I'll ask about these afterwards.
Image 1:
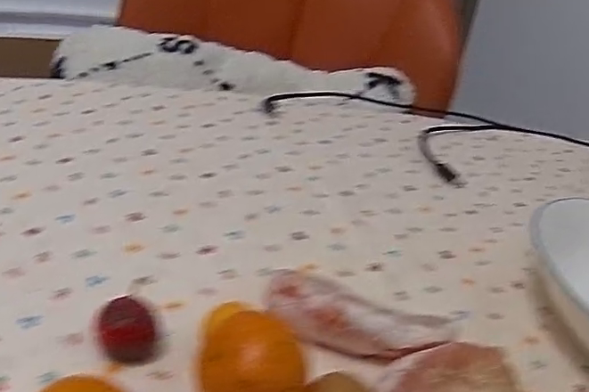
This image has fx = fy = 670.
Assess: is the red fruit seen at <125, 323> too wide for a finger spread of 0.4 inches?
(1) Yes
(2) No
(1)
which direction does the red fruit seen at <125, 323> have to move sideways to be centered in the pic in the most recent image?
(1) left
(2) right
(2)
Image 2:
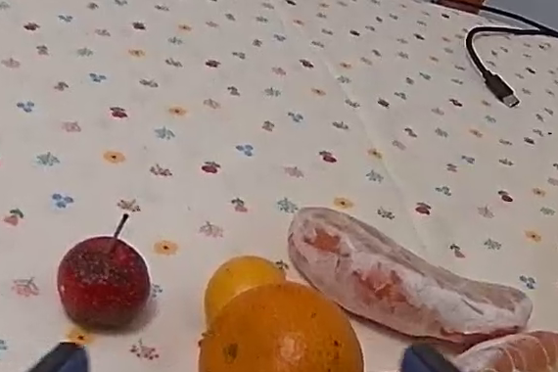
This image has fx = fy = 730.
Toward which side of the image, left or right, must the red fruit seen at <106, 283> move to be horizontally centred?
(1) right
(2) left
(1)
